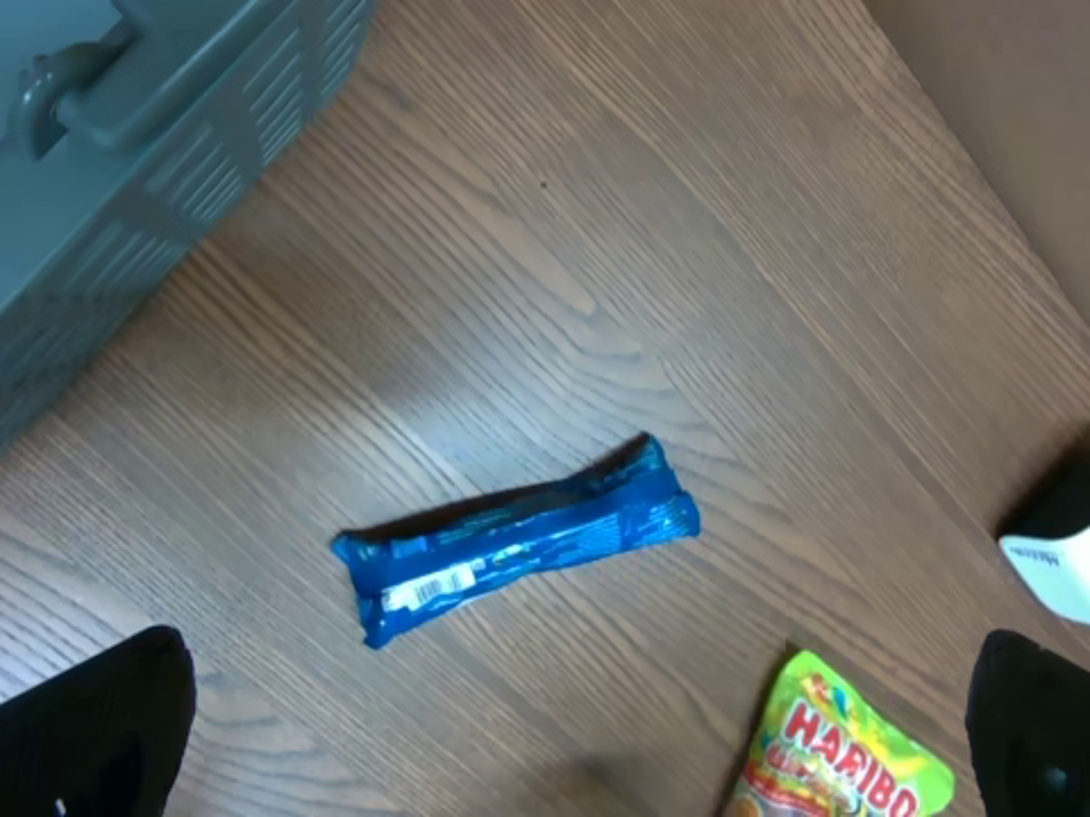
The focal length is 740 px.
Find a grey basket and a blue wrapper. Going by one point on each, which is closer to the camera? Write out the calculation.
Grey basket: pixel (19, 264), depth ≈ 16.3 cm
Blue wrapper: pixel (550, 525), depth ≈ 39.5 cm
Comparison: 16.3 < 39.5
Closer to the camera: grey basket
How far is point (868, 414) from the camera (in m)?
0.480
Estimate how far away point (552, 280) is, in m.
0.414
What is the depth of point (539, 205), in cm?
40.8
